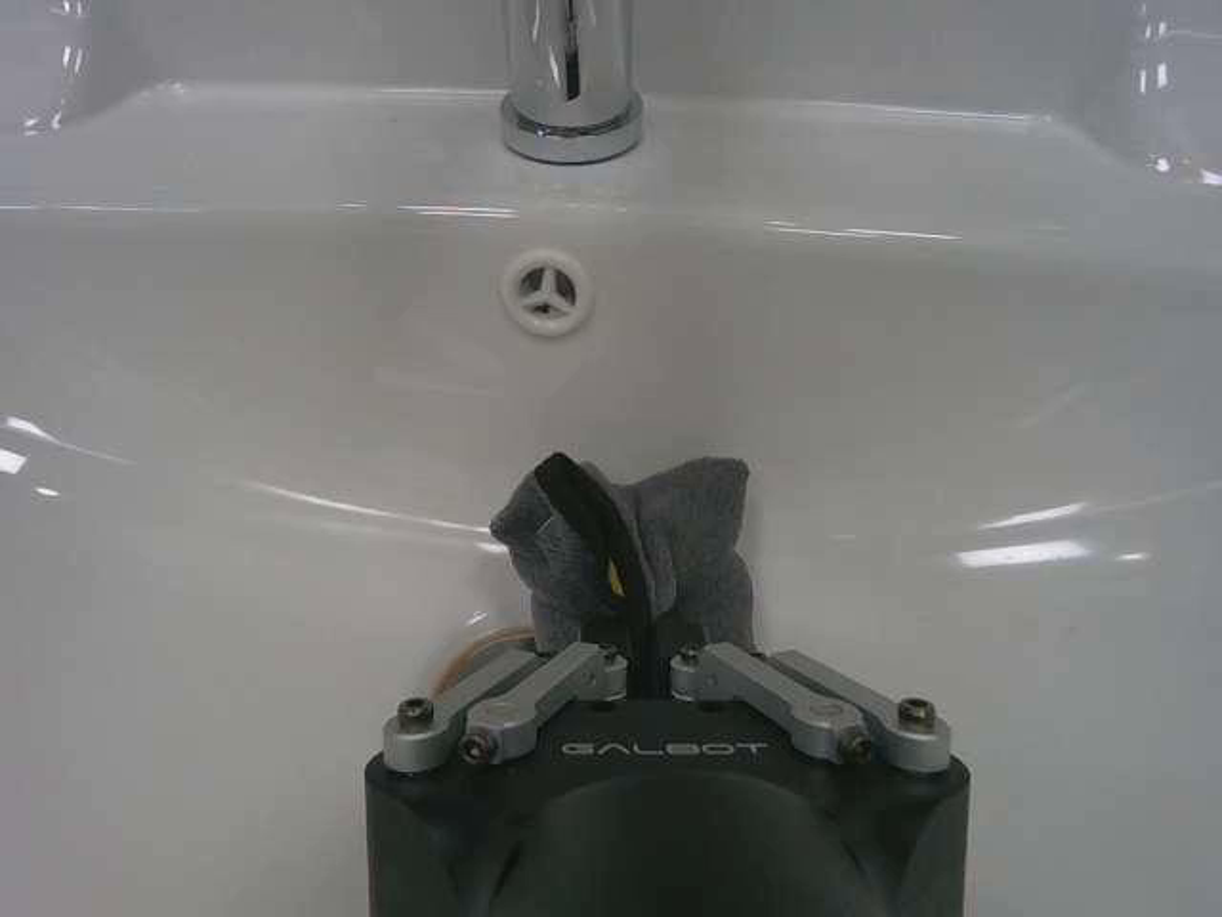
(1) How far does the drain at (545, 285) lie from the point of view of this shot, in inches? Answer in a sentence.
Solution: From the lens, the drain at (545, 285) is about 9.4in away.
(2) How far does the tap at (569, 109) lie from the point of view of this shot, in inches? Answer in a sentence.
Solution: From the lens, the tap at (569, 109) is about 9.8in away.
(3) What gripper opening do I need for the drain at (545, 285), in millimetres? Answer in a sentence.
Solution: The width across the drain at (545, 285) works out to 30mm.
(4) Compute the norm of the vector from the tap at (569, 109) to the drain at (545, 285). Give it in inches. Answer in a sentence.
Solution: The actual distance between the tap at (569, 109) and the drain at (545, 285) is close to 2.5in.
